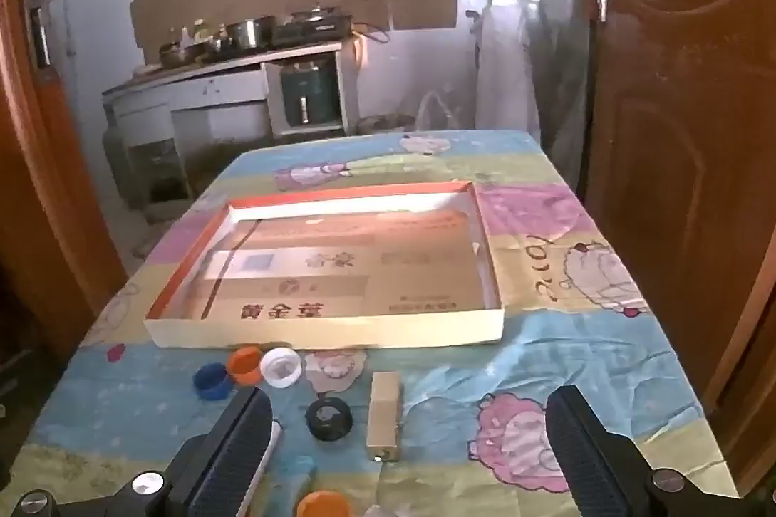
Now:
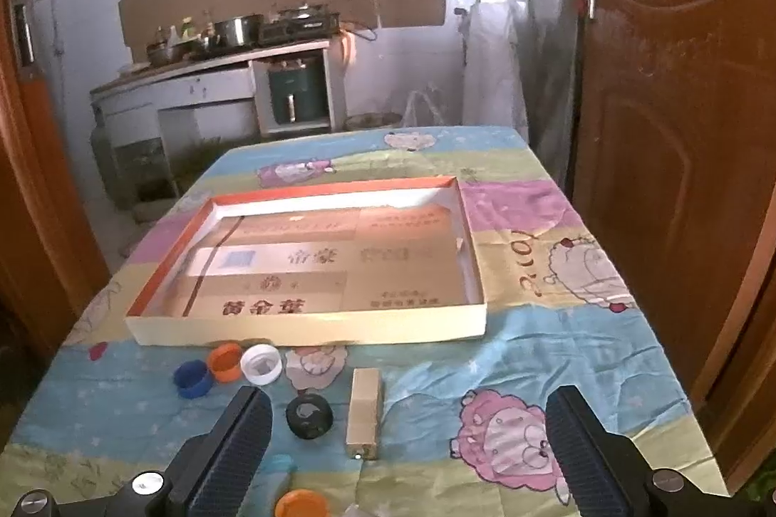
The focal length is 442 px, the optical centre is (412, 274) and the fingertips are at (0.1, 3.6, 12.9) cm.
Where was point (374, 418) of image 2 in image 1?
[394, 421]
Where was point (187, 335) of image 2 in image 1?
[206, 337]
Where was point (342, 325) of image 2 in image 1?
[361, 328]
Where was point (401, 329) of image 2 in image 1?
[419, 333]
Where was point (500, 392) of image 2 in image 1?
[517, 395]
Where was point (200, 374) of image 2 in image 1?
[220, 377]
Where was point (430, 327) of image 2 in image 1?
[448, 331]
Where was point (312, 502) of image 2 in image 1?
[334, 503]
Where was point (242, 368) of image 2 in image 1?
[262, 371]
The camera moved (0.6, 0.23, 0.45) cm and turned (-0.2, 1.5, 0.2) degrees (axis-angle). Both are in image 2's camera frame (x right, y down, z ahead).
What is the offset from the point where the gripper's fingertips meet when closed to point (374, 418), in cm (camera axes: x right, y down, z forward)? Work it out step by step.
Same point in image 1: (394, 421)
Lens distortion: too large to triangulate
Estimated depth ≈ 25.3 cm
Right of the camera ≈ -2.3 cm
Down from the camera ≈ 8.6 cm
Offset = (right, down, depth) - fingertips = (-2.3, 8.6, 25.3) - (0.1, 3.6, 12.9) = (-2.4, 5.0, 12.4) cm
Between the fingers? no
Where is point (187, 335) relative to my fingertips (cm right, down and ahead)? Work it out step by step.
Same point in image 1: (206, 337)
Lens distortion: too large to triangulate
Estimated depth ≈ 32.1 cm
Right of the camera ≈ -18.2 cm
Down from the camera ≈ 4.9 cm
Offset = (right, down, depth) - fingertips = (-18.2, 4.9, 32.1) - (0.1, 3.6, 12.9) = (-18.3, 1.3, 19.2) cm
Between the fingers? no
